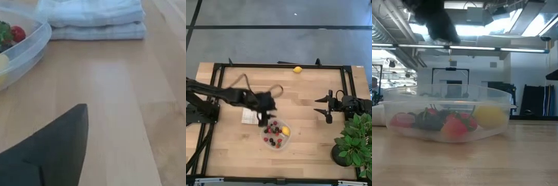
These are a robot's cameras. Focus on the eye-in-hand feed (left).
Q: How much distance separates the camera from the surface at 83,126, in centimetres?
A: 9.8cm
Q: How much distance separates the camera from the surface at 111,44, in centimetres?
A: 37.3cm
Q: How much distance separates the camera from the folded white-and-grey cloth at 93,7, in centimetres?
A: 37.7cm
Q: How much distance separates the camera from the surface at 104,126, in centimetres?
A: 25.7cm
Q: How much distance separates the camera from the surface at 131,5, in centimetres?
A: 35.8cm
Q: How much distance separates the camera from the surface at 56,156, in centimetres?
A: 7.4cm
